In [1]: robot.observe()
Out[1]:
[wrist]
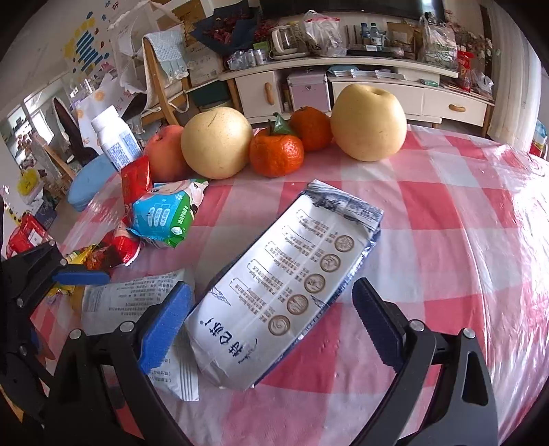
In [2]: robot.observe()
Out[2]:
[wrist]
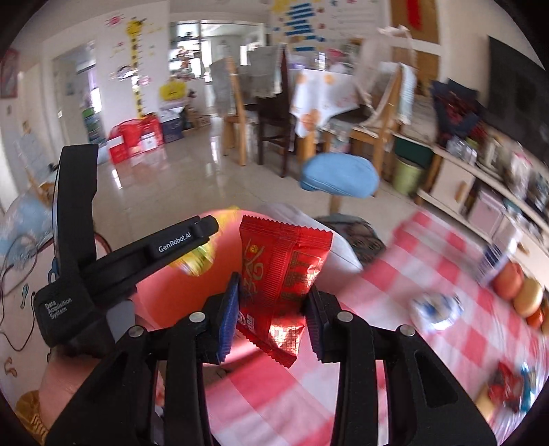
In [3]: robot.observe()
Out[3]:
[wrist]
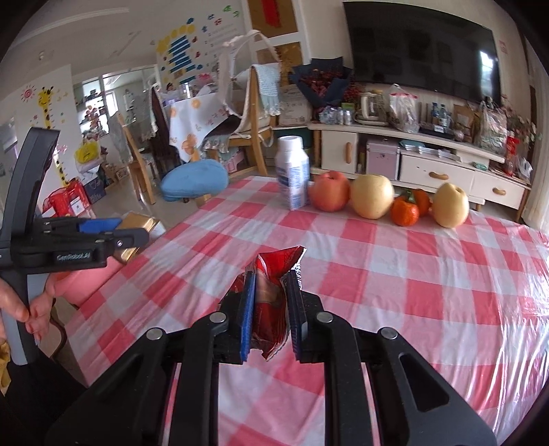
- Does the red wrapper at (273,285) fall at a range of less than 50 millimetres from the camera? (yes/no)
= no
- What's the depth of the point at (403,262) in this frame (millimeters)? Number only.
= 254
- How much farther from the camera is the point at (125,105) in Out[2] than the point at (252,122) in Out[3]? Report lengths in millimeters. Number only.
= 791
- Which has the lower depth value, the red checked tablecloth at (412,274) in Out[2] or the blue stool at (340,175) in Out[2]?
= red checked tablecloth
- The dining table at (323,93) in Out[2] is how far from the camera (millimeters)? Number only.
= 1035
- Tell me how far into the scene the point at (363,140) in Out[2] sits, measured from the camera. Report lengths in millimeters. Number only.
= 1166
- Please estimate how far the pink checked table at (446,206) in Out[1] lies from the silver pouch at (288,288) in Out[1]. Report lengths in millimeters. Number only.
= 158
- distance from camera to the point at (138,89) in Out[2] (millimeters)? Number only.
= 2054
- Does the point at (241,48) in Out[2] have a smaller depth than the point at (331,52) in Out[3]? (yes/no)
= no
